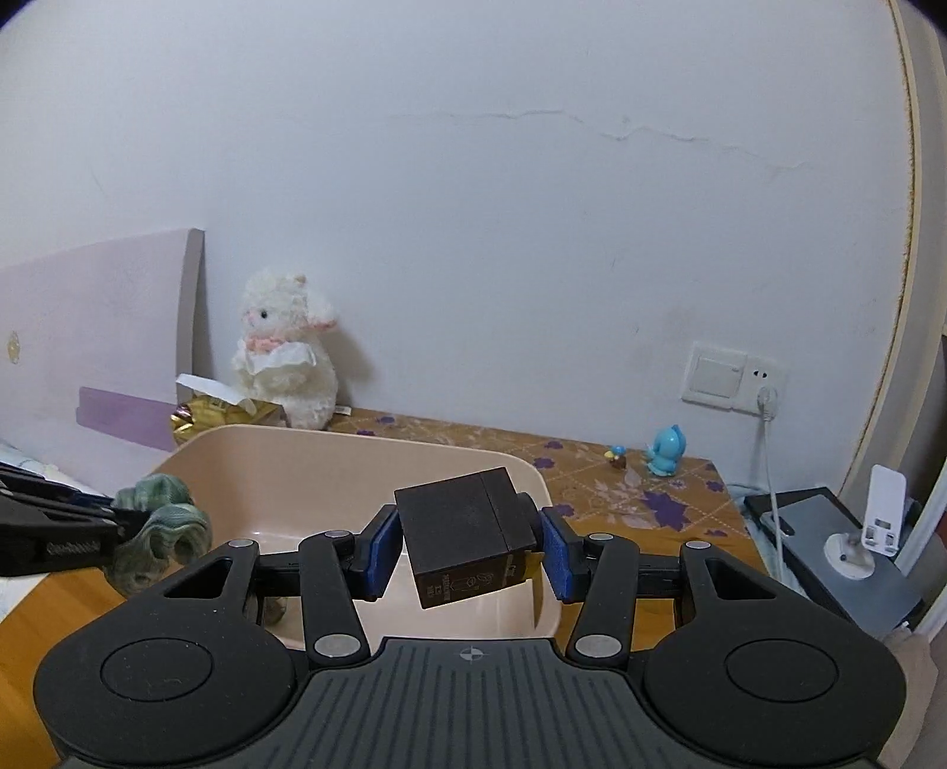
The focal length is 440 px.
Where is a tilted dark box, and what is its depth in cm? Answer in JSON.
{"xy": [465, 542], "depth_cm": 12.0}
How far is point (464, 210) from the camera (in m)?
0.531
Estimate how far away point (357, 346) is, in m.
0.631
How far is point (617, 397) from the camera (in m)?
0.599
